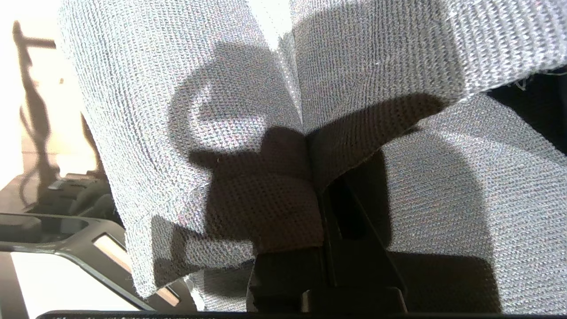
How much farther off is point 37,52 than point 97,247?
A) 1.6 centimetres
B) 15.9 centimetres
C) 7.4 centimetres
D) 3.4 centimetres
B

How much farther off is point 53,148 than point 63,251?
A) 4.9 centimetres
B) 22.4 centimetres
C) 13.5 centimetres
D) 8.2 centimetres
B

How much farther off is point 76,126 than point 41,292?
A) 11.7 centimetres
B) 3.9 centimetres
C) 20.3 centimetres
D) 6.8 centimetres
C

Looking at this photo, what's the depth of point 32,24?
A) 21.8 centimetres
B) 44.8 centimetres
B

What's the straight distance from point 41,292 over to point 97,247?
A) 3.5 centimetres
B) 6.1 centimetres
B

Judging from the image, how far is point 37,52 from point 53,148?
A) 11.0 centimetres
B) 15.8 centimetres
B

